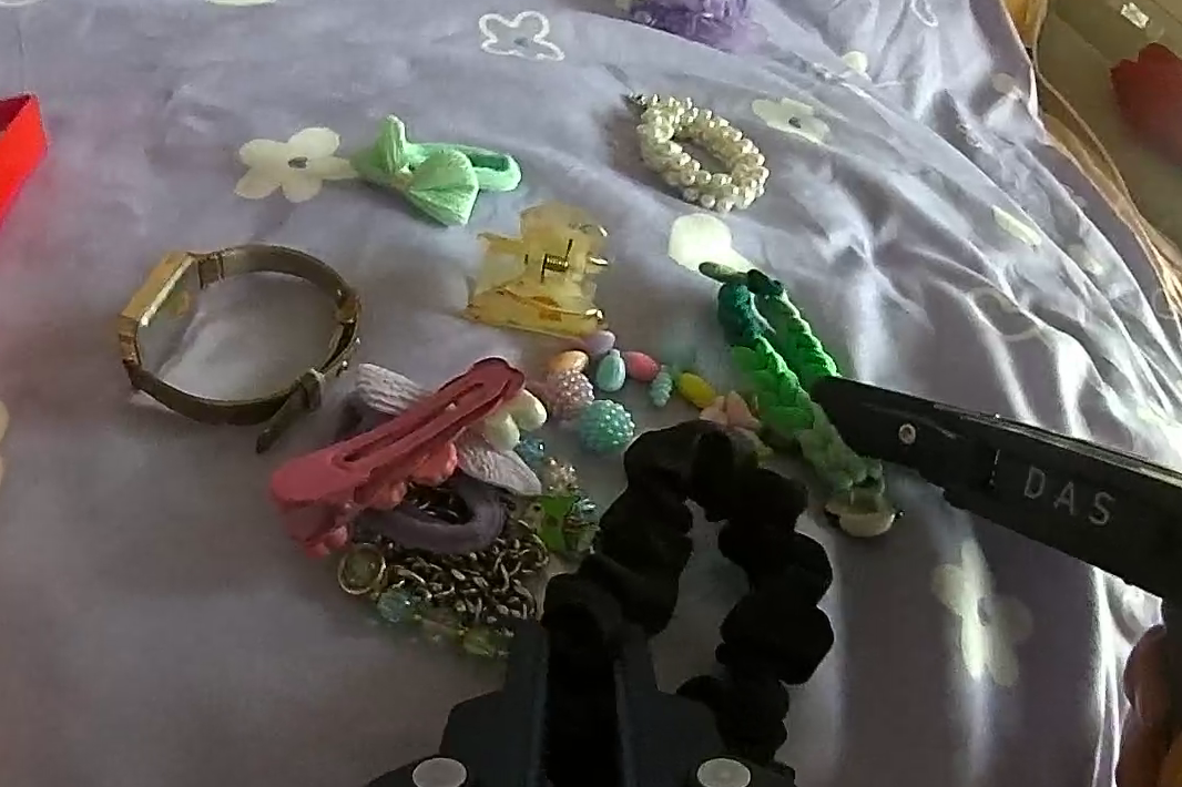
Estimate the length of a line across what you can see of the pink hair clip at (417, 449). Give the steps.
True span ≈ 5.0 cm
Endpoints: (284, 519), (502, 405)
Span in the image = √((502 - 284)² + (519 - 405)²) = 246 px
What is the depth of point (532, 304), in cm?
17.6
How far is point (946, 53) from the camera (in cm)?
51.9
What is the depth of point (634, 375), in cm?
18.9
